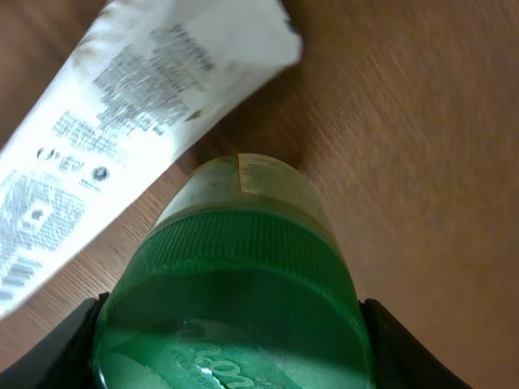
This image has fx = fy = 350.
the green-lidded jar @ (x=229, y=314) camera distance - 6.6 cm.
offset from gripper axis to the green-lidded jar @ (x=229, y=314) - 0.1 cm to the right, 2.2 cm up.
